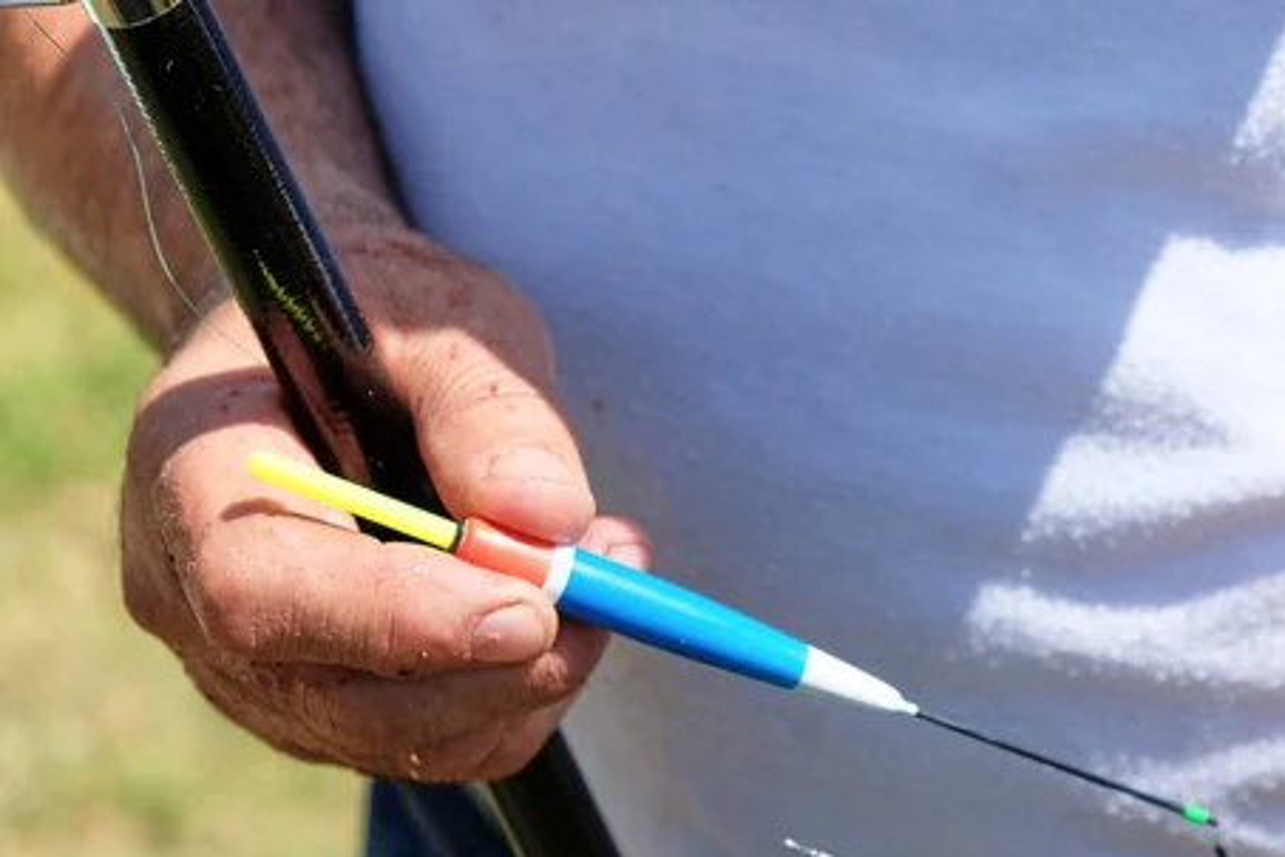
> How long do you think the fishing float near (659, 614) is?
20.1 cm
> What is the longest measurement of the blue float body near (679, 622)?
4.9 cm
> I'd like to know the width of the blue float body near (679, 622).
1.2 cm
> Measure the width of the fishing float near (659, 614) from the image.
1.1 cm
